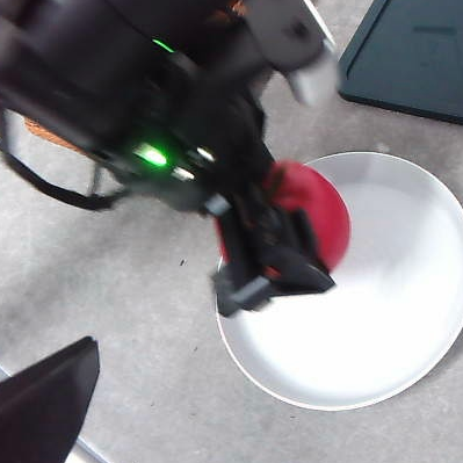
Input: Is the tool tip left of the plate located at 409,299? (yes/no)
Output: yes
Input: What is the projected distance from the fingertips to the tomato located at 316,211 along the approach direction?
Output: 0.166 m
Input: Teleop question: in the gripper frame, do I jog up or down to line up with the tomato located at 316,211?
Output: down
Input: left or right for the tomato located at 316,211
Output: right
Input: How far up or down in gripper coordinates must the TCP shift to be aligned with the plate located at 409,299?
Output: down 0.096 m
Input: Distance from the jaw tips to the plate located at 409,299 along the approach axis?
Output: 0.196 m
